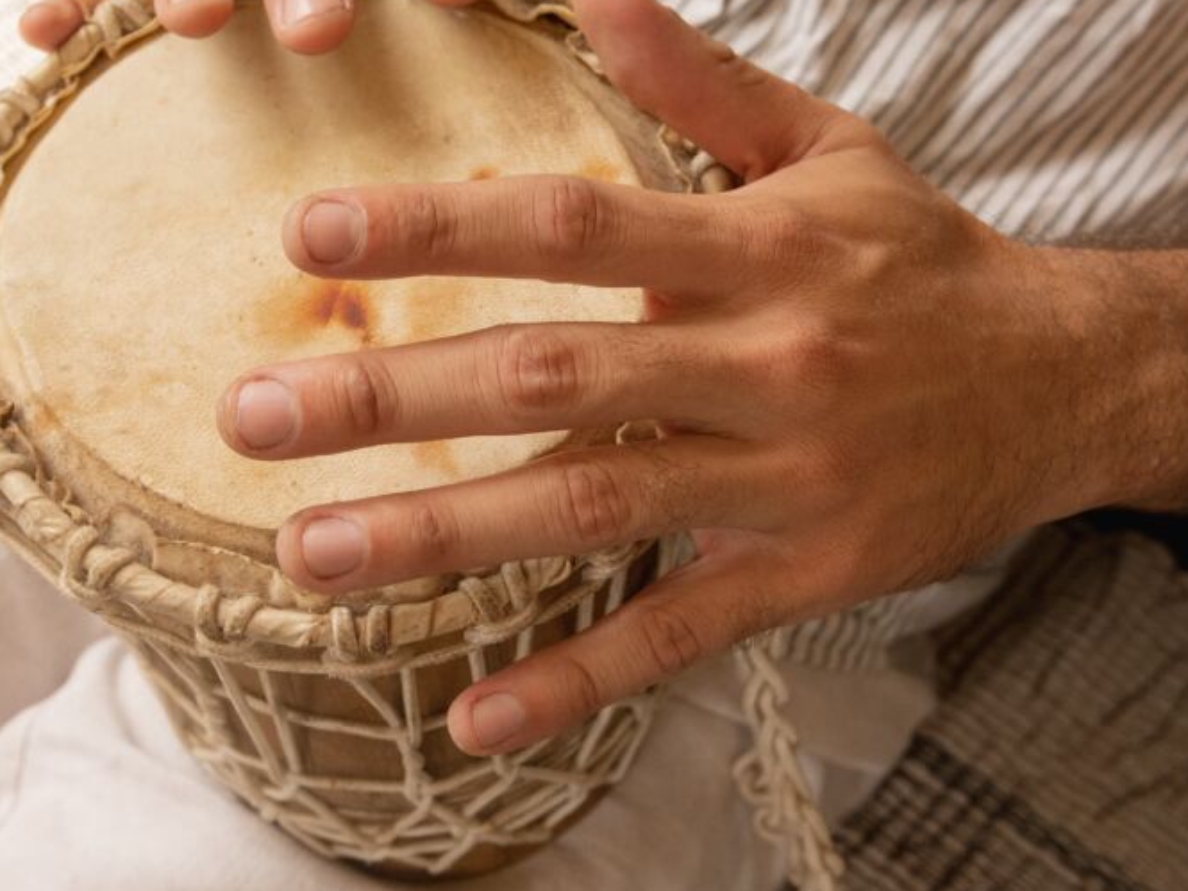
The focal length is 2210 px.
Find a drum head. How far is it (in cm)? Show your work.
Location: (213, 268)
Edges: (9, 400), (581, 59)
Apparent size = sqrt((581 - 9)**2 + (400 - 59)**2) = 666 px
Actual size ~ 15.4 cm
Distance from the camera = focal length * actual size / apparent size = 2210 * 15.4 / 666 = 51.1 cm
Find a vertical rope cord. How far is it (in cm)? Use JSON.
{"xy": [785, 781], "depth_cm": 59.4}
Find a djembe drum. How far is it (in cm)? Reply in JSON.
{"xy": [208, 295], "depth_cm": 49.8}
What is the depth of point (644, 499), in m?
0.456
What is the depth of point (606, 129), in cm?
51.3
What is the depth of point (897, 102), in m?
0.598
